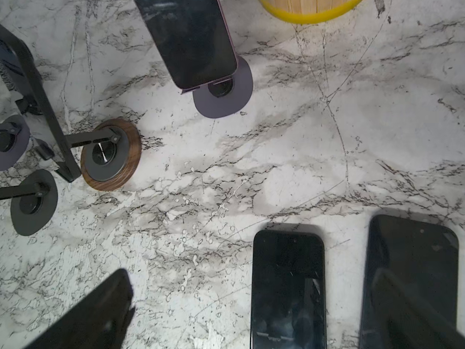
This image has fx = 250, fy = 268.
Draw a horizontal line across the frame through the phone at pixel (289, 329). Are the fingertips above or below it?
Above.
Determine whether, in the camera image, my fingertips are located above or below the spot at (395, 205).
Below.
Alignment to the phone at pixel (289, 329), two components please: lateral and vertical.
Right by 3.2 cm and down by 16.4 cm.
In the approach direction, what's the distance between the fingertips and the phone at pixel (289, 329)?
7.6 cm.
